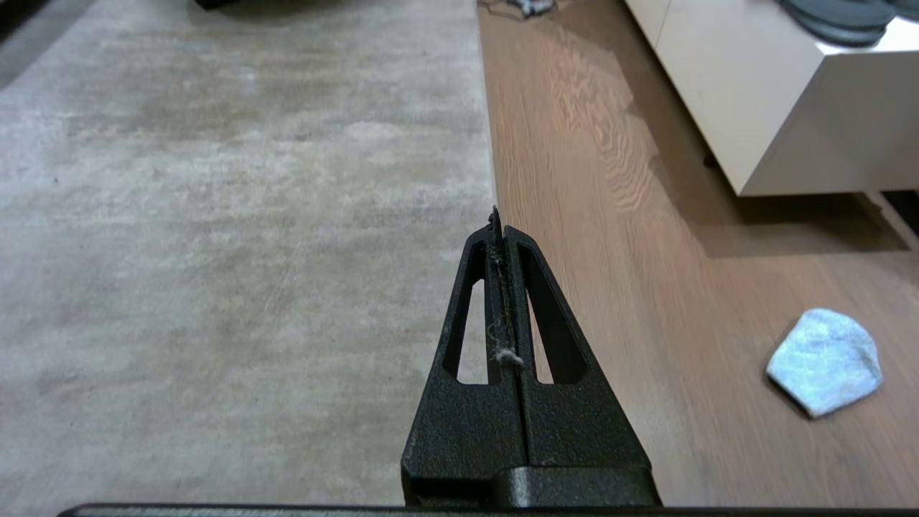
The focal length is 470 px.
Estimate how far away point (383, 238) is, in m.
0.986
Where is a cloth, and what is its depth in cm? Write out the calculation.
Position in the image: (826, 361)
Endpoints: (794, 400), (862, 327)
Apparent size = sqrt((862 - 794)^2 + (400 - 327)^2) = 100 px
Real size: about 17.0 cm
Depth = focal length * real size / apparent size = 470 * 17.0 / 100 = 79.9 cm
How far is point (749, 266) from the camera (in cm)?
93.3
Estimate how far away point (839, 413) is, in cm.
74.6
